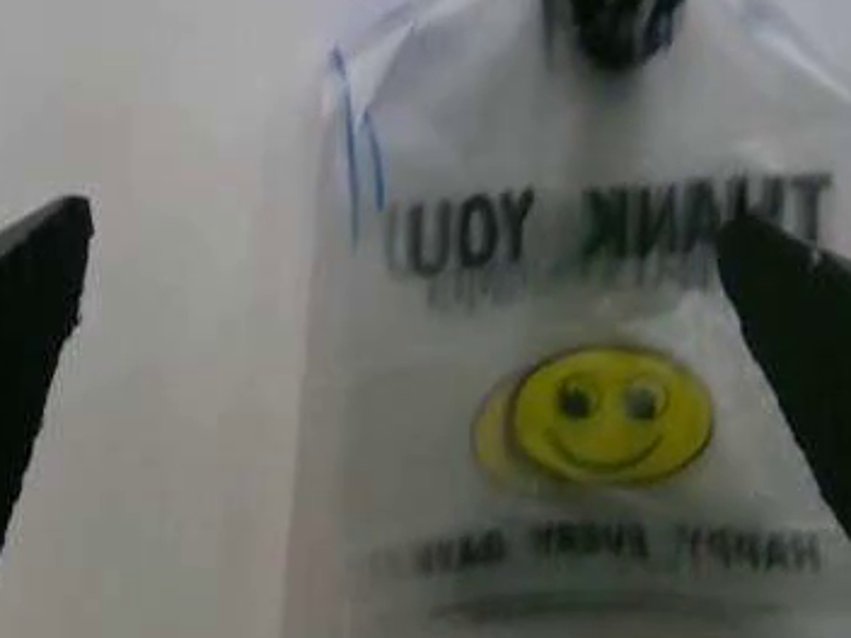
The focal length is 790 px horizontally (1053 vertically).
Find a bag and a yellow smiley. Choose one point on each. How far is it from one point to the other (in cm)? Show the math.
Bag: pixel (566, 535), depth ≈ 44.9 cm
Yellow smiley: pixel (600, 414), depth ≈ 44.3 cm
Difference across the image ≈ 5.6 cm
Depth difference = 44.9 − 44.3 = 0.6 cm
Total distance = √(difference across the image² + depth difference²) = √(5.6² + 0.6²) = 5.6 cm
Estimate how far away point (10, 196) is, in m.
0.401
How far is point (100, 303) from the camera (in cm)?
41.8
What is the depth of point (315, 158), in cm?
43.2
